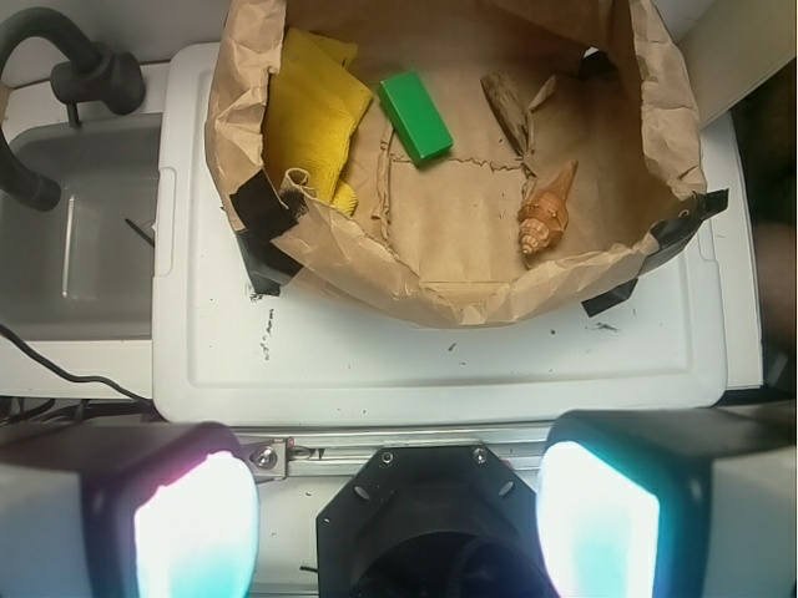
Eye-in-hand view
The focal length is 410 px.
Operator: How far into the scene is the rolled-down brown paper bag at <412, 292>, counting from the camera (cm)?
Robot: Roughly 16.2 centimeters from the viewpoint.
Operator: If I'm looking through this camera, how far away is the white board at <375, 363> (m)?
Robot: The camera is 0.282 meters from the white board at <375, 363>.
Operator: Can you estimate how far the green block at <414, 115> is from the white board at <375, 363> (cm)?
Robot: Straight line: 17.2 centimeters.
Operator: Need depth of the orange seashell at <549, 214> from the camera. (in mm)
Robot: Looks like 266 millimeters.
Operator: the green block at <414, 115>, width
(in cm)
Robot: That'd be about 3.2 centimeters.
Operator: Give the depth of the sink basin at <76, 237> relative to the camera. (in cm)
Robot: It's 38.1 centimeters away.
